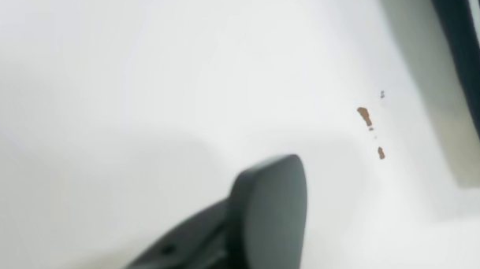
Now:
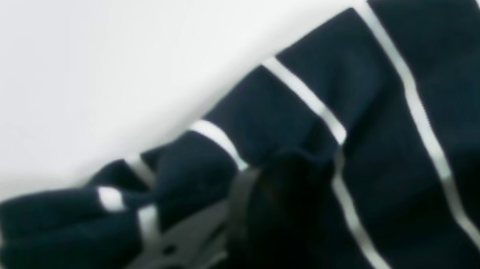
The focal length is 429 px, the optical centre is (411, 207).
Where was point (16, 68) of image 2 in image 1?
out of view
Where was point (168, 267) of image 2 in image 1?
on the gripper
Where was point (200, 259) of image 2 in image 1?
on the gripper
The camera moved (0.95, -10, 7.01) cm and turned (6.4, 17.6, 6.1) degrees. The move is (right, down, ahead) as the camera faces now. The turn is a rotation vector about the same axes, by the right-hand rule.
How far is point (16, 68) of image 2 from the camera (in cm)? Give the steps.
Same point in image 1: out of view, so can't triangulate
Estimated depth ≈ 11.2 cm
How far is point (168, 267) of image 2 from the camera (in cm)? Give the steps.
Same point in image 1: it moves with the camera, so can't triangulate
Estimated depth ≈ 7.4 cm
